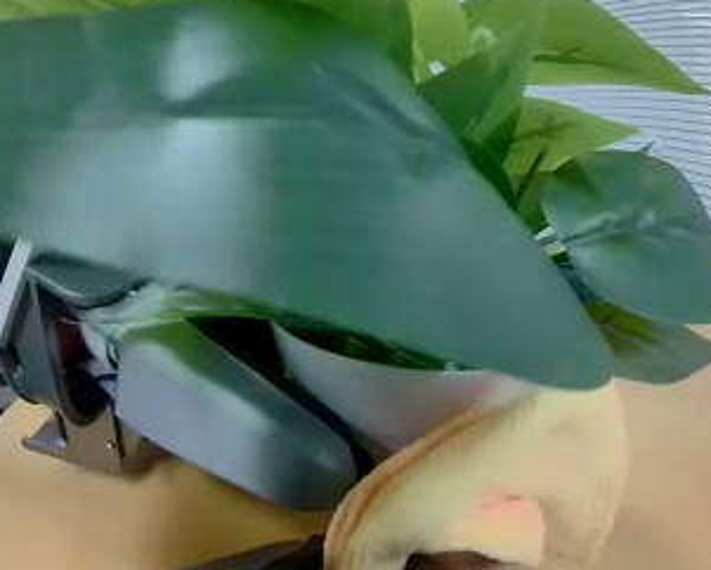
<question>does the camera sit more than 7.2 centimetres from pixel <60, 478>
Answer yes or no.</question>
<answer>Yes.</answer>
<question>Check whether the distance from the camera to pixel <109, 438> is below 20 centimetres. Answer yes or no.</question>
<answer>Yes.</answer>
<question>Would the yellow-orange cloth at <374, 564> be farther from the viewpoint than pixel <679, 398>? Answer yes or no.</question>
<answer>No.</answer>
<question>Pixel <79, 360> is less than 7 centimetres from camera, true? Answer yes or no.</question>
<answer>No.</answer>
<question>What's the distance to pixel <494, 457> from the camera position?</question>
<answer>The camera sees pixel <494, 457> at a depth of 9.0 centimetres.</answer>
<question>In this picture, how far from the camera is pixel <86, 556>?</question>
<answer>The z-distance from the camera to pixel <86, 556> is 11.2 centimetres.</answer>
